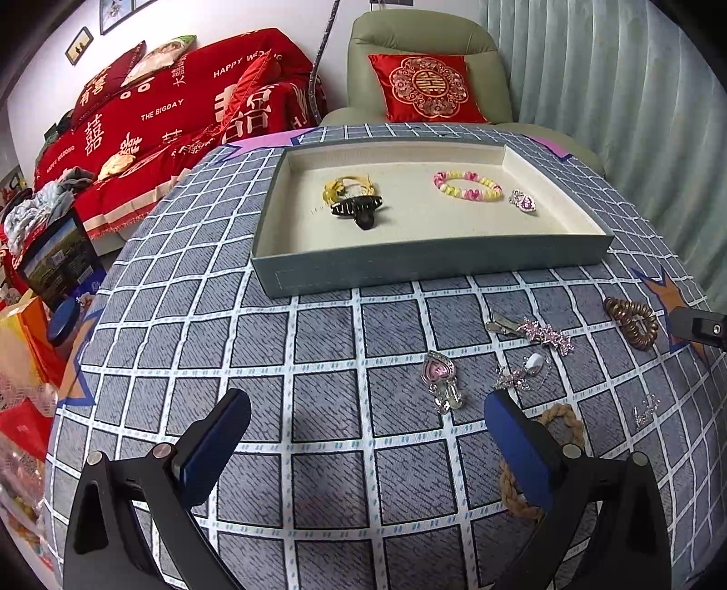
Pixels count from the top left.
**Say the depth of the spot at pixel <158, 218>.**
Approximately 263 millimetres

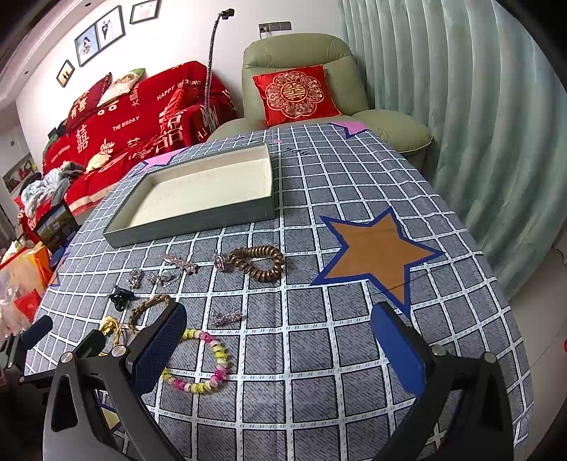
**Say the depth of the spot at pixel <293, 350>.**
Approximately 164 millimetres

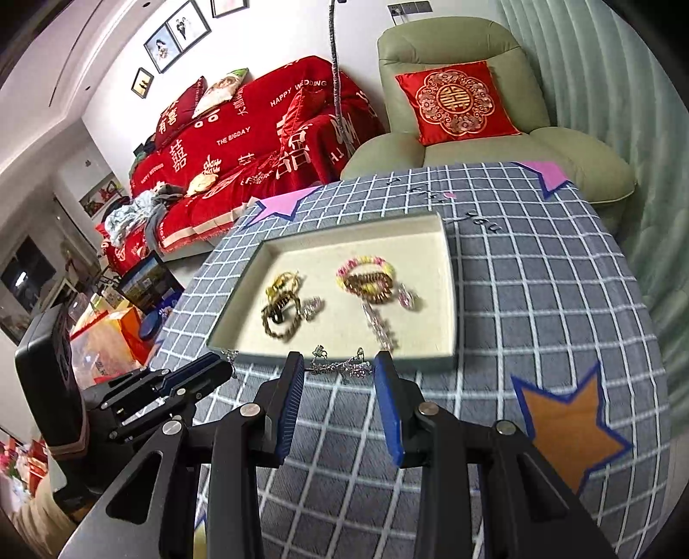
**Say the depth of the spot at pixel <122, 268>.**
Approximately 2011 millimetres

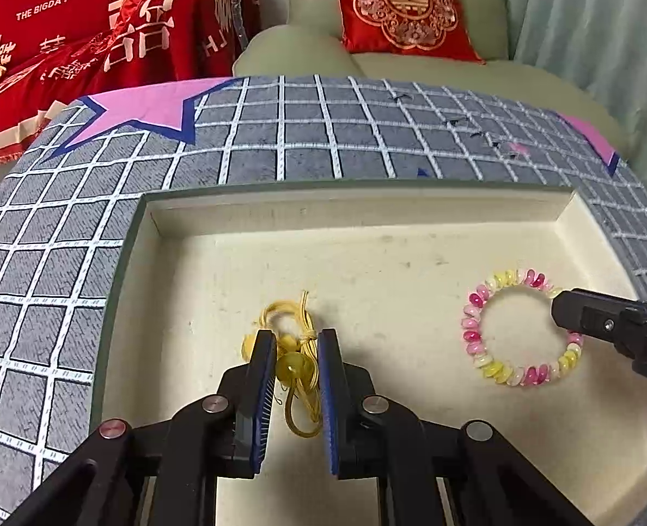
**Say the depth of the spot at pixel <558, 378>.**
Approximately 140 millimetres

